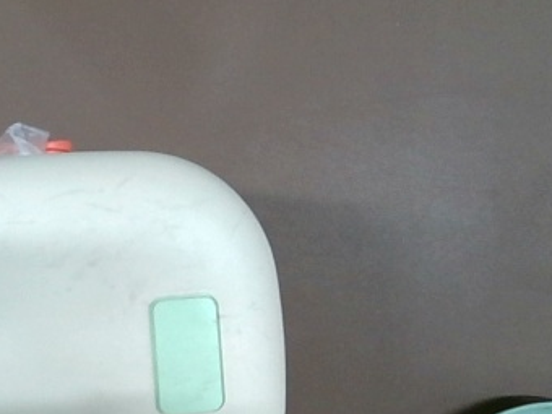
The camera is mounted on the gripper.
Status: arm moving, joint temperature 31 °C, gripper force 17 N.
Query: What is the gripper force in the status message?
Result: 17 N
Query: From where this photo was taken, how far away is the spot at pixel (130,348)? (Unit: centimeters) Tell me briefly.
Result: Estimated at 22.8 cm.
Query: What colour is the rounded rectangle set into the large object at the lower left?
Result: It is pale green.
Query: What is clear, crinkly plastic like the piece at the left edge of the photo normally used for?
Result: Thin clear plastic like that is normally used for wrapping or holding things.
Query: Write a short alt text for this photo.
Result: A white object with rounded corners sits against a plain dark brownish-grey surface.
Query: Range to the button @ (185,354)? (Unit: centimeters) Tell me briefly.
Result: It's roughly 23.2 cm from the lens.
